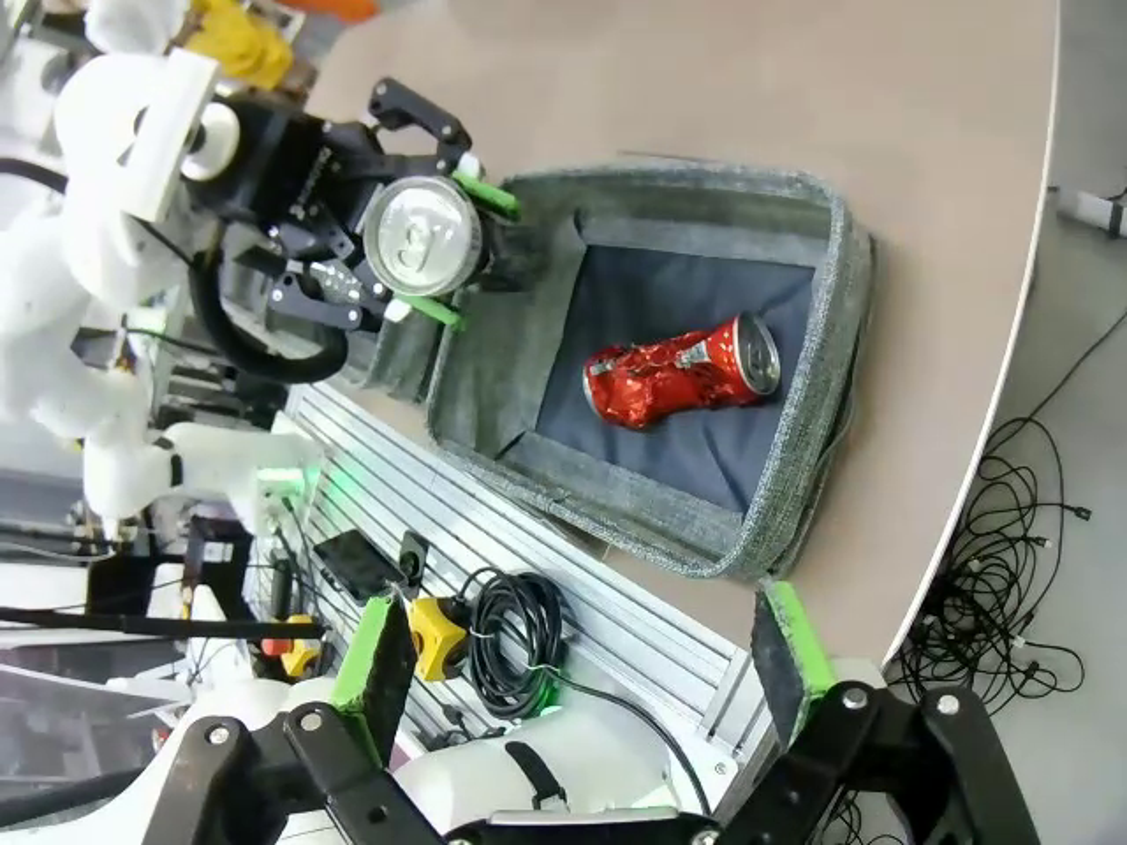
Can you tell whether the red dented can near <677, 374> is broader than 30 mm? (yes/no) yes
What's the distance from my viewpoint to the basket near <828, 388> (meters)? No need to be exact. 0.32 m
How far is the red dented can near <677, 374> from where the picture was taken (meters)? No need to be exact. 0.40 m
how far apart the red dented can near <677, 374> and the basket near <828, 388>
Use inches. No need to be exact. 4 in
